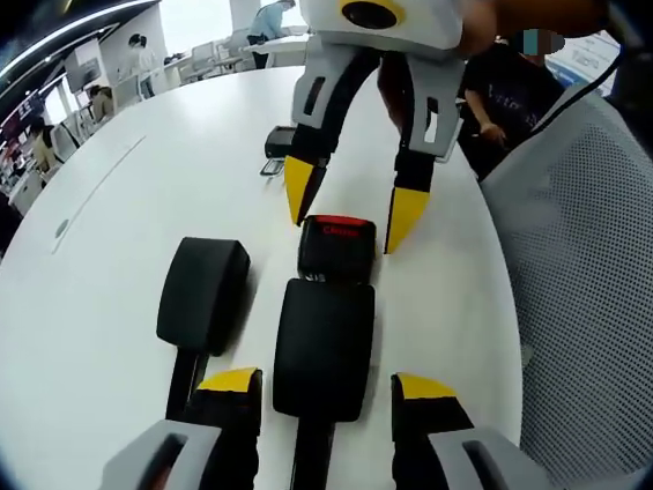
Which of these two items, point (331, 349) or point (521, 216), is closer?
point (331, 349)

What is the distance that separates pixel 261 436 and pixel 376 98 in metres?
0.488

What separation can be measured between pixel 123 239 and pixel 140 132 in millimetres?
349

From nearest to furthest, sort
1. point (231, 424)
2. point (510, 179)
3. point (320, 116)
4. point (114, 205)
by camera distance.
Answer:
point (231, 424)
point (320, 116)
point (510, 179)
point (114, 205)

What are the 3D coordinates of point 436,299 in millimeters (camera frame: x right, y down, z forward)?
(81, 40, 164)

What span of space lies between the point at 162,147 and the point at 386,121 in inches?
13.92

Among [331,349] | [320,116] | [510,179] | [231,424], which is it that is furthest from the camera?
[510,179]

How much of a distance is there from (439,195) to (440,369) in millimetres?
167

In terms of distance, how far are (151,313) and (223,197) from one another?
131 mm

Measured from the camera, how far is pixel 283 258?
0.184m

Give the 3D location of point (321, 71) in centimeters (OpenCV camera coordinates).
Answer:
(-0.3, -11.6, 13.4)

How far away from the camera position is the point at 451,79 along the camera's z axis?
10.4 cm

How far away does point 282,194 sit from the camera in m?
0.226

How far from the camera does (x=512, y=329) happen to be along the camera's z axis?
0.146m

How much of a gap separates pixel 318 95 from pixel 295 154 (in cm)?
4.5

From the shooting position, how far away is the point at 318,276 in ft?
0.524

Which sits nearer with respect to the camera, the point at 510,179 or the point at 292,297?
the point at 292,297

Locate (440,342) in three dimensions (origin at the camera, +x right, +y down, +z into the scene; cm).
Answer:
(7.9, 6.6, 14.5)

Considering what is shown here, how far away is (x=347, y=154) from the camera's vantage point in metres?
0.266

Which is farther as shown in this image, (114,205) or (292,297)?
(114,205)

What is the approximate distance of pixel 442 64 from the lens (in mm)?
101

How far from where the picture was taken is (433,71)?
106 millimetres

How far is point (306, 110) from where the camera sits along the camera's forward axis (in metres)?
0.149
